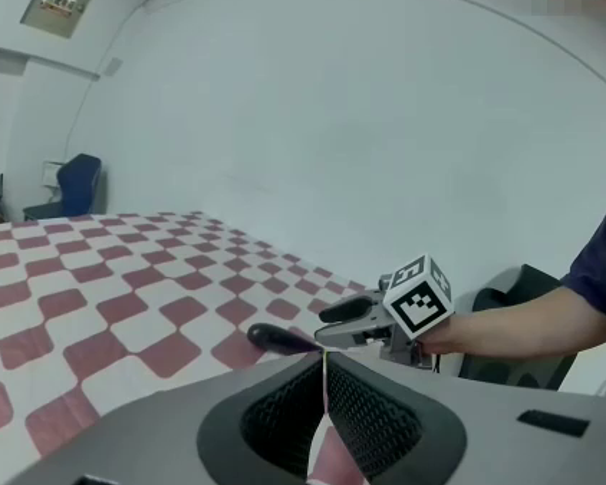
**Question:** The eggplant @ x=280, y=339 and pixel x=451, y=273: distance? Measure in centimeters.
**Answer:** Approximately 69.8 cm.

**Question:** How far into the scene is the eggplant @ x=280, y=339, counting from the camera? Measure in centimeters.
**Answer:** It's about 36.1 cm away.

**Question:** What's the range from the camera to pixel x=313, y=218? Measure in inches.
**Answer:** About 34.1 in.

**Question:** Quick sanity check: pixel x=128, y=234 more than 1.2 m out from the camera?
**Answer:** no

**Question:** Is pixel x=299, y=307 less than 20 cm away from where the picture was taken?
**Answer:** no

